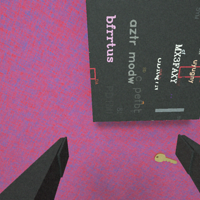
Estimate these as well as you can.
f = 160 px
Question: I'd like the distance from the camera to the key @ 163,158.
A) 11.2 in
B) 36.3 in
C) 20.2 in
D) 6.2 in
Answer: A

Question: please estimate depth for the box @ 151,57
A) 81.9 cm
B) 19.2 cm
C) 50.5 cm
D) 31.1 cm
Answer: B

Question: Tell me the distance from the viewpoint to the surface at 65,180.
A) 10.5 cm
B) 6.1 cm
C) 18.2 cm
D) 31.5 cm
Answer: D

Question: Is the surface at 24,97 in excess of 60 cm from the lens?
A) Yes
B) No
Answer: B

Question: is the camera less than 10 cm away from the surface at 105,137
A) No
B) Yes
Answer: A

